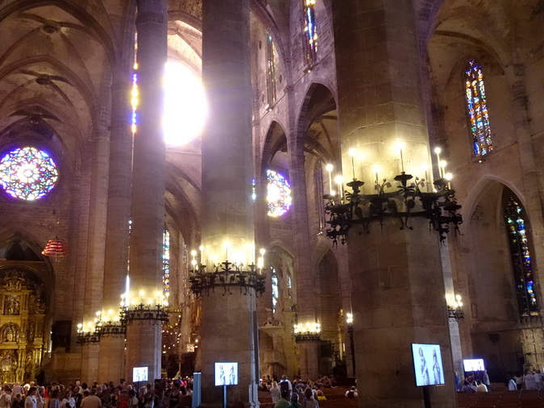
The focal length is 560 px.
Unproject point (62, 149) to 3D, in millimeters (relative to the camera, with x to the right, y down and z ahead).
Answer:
(-14436, -3751, 38399)

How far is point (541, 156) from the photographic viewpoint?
25.1 m

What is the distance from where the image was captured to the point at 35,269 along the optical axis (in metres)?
36.9

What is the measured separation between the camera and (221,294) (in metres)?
12.2

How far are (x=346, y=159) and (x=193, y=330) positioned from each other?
2929cm

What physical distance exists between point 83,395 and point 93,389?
1584mm

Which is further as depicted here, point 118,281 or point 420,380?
point 118,281

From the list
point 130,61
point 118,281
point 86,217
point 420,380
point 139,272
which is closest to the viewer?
point 420,380

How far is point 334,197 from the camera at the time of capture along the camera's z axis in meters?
8.30

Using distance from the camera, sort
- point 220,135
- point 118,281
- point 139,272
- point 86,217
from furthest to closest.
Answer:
point 86,217 → point 118,281 → point 139,272 → point 220,135

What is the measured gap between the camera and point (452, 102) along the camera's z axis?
99.0ft

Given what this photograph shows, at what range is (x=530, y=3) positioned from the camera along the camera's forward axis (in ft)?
83.0

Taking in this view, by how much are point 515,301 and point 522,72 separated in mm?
11063

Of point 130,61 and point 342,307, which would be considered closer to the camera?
point 130,61

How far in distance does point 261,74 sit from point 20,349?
23.2 metres

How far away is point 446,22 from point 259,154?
499 inches

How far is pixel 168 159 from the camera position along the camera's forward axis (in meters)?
37.1

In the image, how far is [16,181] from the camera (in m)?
37.0

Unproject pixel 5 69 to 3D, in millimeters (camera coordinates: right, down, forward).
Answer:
(-14603, -7347, 30383)

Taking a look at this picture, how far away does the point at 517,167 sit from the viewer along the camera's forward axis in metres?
26.0

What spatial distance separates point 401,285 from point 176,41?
103 feet

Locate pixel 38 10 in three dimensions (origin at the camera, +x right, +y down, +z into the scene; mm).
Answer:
(-11877, -9850, 28244)

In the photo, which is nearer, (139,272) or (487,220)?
(139,272)
